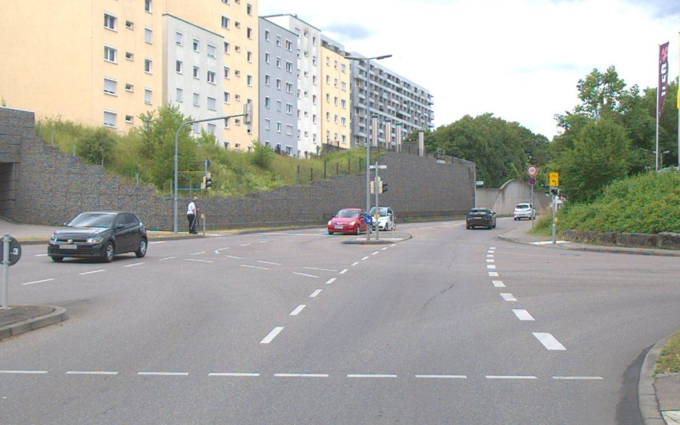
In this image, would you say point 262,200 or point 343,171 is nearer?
point 262,200

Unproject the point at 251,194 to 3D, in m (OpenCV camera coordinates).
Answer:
(-5.91, -1.17, 56.77)

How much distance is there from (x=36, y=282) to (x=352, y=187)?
53.1 m

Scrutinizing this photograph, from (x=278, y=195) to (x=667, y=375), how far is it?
168 feet

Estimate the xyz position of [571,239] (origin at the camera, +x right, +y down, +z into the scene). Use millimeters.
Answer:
(11635, 1308, 42417)

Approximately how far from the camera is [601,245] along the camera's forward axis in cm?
3902

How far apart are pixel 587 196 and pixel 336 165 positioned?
33515 mm

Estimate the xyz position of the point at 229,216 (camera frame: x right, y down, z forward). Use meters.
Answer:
(-6.74, 0.23, 52.24)

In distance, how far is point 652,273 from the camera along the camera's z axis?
23357 mm

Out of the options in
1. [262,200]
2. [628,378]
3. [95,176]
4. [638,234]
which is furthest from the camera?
[262,200]

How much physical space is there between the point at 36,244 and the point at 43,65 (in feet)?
142

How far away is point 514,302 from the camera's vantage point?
53.0 feet

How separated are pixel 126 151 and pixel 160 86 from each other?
3066 centimetres

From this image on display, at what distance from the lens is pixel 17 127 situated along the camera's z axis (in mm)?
49532

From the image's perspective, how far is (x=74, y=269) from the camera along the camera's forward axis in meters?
22.4

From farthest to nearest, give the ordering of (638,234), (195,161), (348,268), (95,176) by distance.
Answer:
(195,161), (95,176), (638,234), (348,268)

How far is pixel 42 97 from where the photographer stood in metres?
72.9

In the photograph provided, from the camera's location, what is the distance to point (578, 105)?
5407 centimetres

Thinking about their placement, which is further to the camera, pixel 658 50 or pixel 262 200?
pixel 262 200

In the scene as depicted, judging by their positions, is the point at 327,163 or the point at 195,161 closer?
the point at 195,161

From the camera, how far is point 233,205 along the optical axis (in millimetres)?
52956

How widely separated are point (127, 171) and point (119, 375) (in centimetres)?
4253

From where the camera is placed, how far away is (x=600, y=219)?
4115cm
